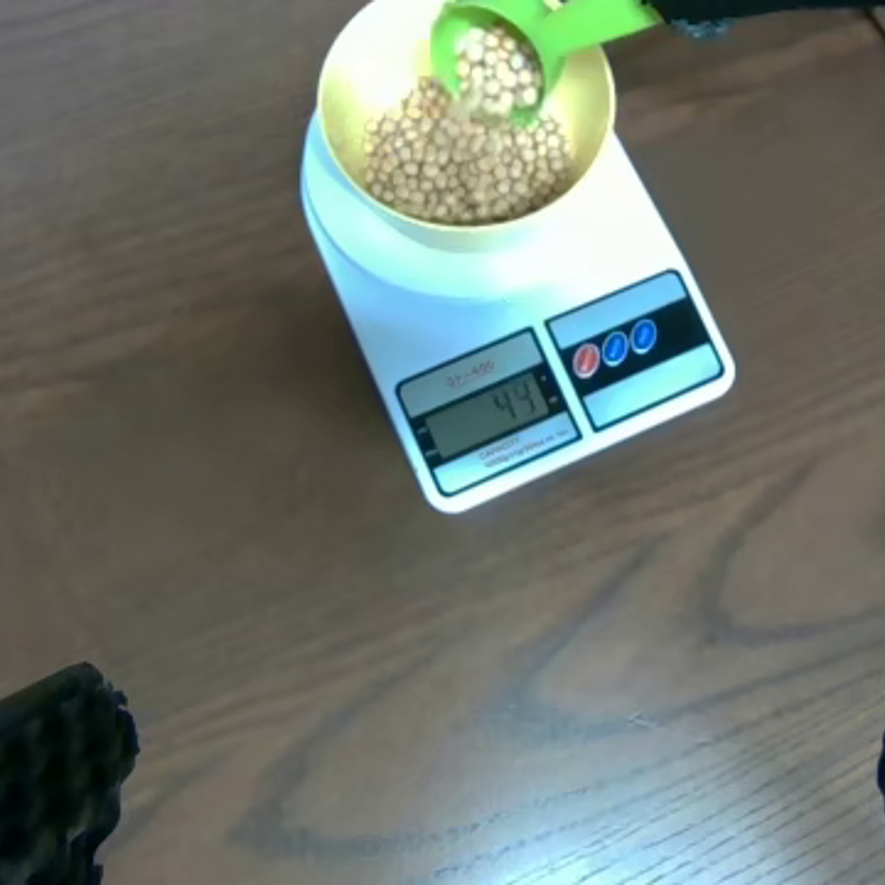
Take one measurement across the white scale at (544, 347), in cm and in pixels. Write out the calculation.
Physical span ~ 14.9 cm
Edges: (354, 329), (649, 200)
Apparent span = sqrt((649 - 354)**2 + (329 - 200)**2) = 322 px
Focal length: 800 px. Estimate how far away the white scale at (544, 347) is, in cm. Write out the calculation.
Depth = focal length * physical span / apparent span = 800 * 14.9 / 322 = 37.0 cm
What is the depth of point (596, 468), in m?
0.365
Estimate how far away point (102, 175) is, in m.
0.397
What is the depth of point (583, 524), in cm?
35.9
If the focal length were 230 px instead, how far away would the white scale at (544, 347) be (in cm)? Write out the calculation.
Depth = focal length * physical span / apparent span = 230 * 14.9 / 322 = 10.6 cm
